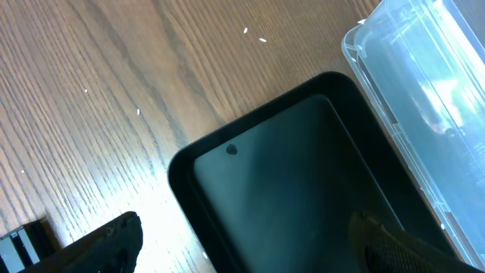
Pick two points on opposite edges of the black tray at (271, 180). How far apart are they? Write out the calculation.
Physical span ≈ 19.7 cm
Opposite edges: (211, 259), (397, 159)
Span in the image = √((397 - 211)² + (259 - 159)²) = 211 px
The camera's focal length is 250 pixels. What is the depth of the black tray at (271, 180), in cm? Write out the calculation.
Distance from the camera = focal length × physical span / span in the image = 250 × 19.7 / 211 = 23.3 cm
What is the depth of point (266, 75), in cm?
26.5
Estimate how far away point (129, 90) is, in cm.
25.5
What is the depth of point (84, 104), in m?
0.251
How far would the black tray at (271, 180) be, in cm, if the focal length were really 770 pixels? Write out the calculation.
Distance from the camera = focal length × physical span / span in the image = 770 × 19.7 / 211 = 71.9 cm
